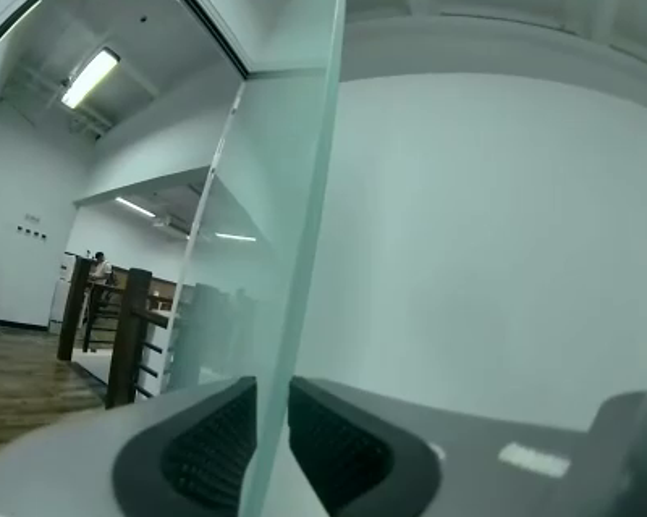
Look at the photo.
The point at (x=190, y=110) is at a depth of 183 cm.
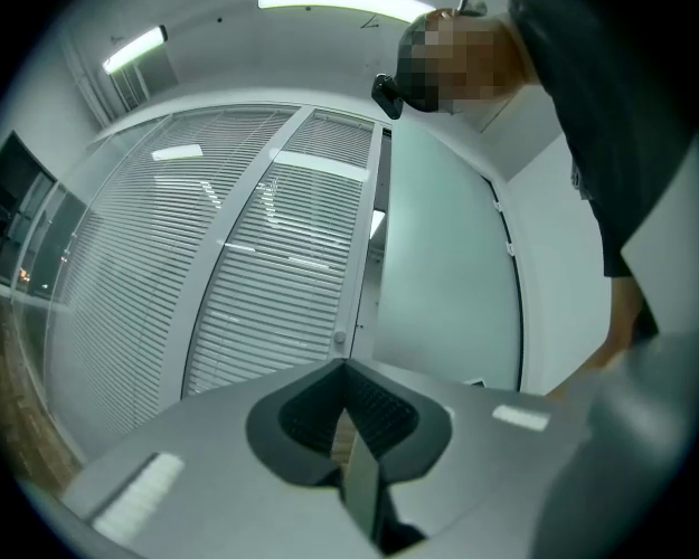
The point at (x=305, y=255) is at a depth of 50 cm.
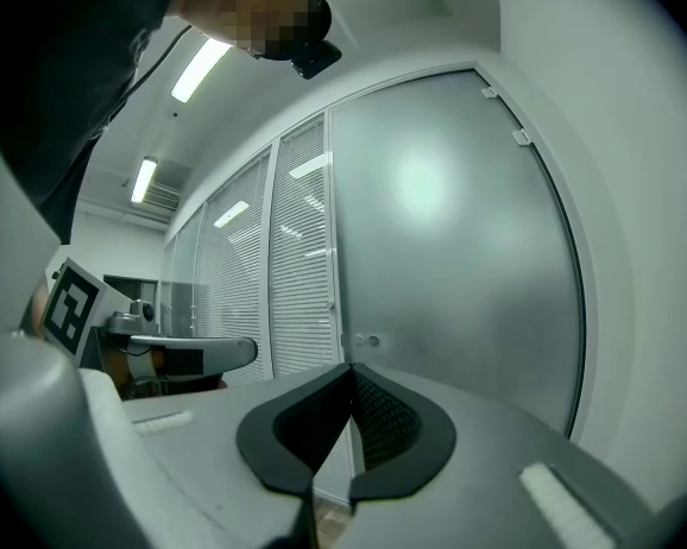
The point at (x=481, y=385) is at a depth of 43 cm.
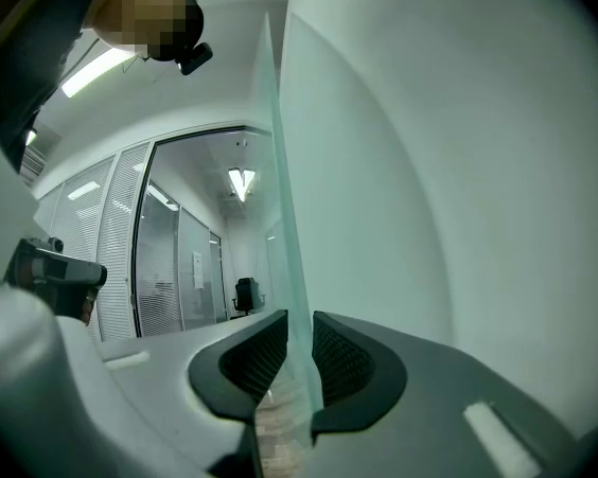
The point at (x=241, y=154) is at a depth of 295 cm.
